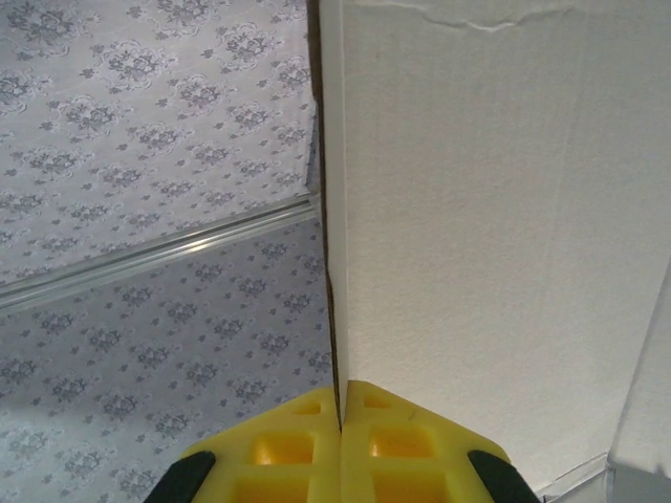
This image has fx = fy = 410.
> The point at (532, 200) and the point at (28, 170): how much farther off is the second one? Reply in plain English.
The depth of the point at (28, 170) exceeds that of the point at (532, 200) by 38.9 cm.
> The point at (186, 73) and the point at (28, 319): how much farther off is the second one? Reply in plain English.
The depth of the point at (28, 319) exceeds that of the point at (186, 73) by 19.6 cm.
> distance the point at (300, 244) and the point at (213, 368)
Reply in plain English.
A straight line from the point at (300, 244) to the point at (213, 368) would be 28.1 cm long.
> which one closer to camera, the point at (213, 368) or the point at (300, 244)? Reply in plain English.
Of the point at (300, 244) and the point at (213, 368), the one nearer the lens is the point at (213, 368).
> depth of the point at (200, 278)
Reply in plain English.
Along the camera's viewing axis, the point at (200, 278) is 75.6 cm out.
